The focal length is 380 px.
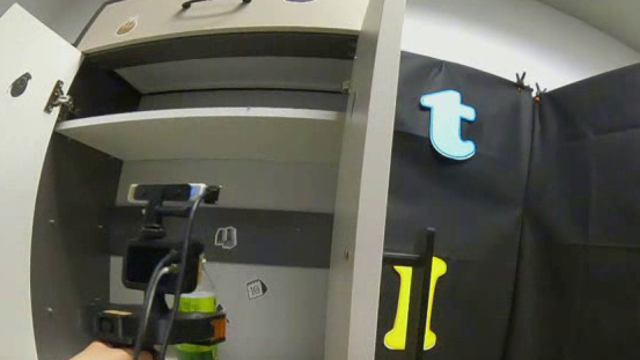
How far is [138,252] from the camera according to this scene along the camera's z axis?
0.35 meters

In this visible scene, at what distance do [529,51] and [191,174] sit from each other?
4.461 feet

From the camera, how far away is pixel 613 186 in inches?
29.69

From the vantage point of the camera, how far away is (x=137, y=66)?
0.63m

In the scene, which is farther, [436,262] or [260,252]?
[436,262]

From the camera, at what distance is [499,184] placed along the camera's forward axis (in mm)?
1057

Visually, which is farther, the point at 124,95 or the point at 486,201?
the point at 486,201

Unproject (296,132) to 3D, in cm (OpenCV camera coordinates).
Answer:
(-3.7, -8.5, 57.4)

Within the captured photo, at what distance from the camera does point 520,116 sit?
3.768ft

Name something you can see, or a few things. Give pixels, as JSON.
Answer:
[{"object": "bottle", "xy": [198, 305]}]

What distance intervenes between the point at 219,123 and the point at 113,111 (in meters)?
0.33

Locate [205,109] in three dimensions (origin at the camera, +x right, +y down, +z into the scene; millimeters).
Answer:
(-164, -122, 513)

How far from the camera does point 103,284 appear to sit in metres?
0.69

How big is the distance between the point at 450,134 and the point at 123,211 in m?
0.90

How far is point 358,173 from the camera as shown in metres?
0.21

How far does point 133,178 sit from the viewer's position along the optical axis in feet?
2.52

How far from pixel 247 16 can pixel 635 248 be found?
966 mm

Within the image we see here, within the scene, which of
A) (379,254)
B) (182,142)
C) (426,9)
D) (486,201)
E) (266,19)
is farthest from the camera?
(426,9)
